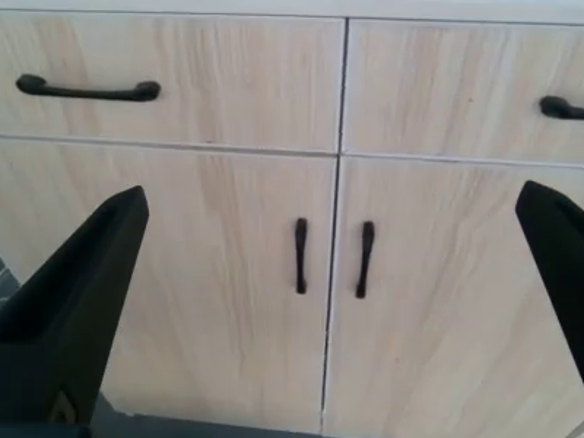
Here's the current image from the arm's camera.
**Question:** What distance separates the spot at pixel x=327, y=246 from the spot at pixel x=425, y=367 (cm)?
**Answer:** around 39.3cm

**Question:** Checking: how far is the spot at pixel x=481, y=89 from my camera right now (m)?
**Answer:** around 0.414m

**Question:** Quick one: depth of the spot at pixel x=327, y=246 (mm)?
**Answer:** around 586mm

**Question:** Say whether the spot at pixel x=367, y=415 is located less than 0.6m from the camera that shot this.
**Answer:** no

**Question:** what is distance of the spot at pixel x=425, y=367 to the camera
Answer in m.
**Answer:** around 0.841m

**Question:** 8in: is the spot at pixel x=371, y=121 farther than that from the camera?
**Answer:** yes

